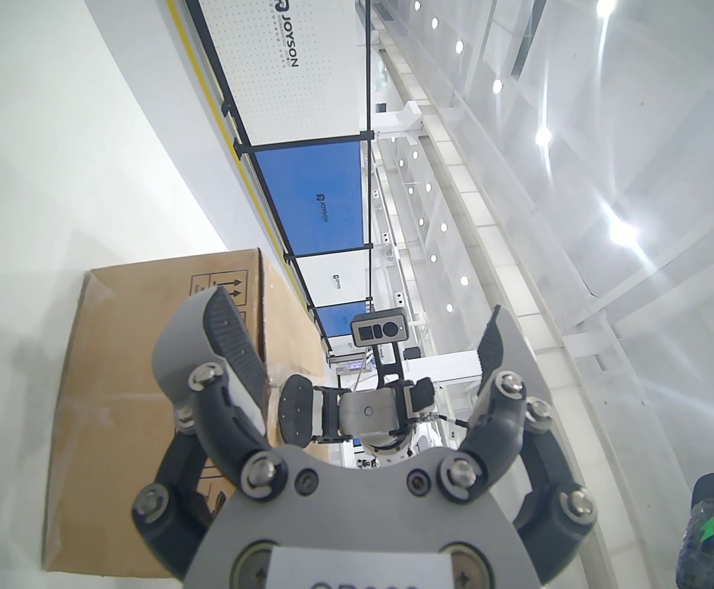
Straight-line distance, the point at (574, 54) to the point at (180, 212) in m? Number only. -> 5.63
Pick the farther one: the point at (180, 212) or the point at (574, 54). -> point at (574, 54)
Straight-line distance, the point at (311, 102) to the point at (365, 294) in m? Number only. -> 2.98
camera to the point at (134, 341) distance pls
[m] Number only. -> 0.21
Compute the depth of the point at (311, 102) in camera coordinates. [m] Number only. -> 2.06
